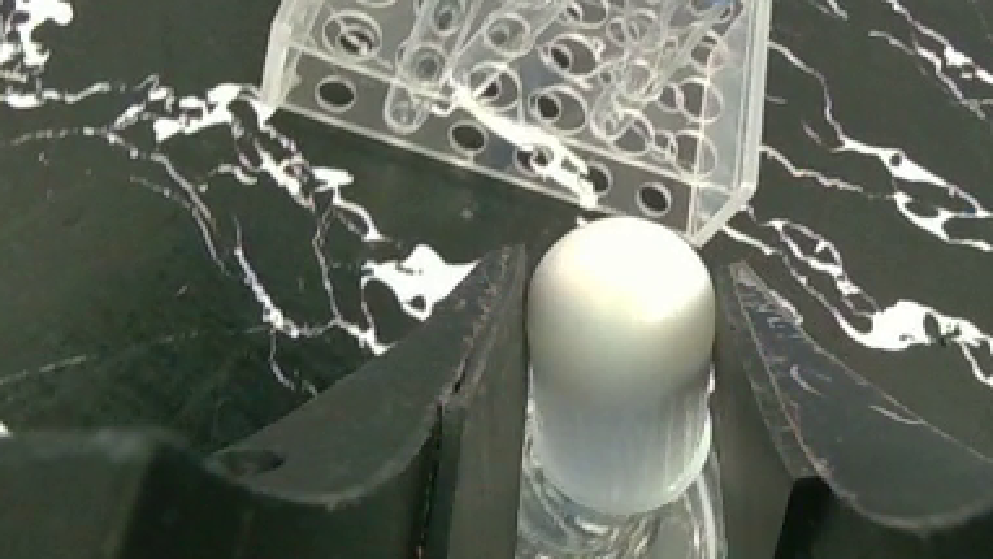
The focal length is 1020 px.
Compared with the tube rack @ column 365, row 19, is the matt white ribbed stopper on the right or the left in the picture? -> right
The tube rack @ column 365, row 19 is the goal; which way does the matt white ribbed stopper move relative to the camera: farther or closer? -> farther
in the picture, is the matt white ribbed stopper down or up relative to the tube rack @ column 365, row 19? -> down
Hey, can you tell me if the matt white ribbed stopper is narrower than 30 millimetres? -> yes
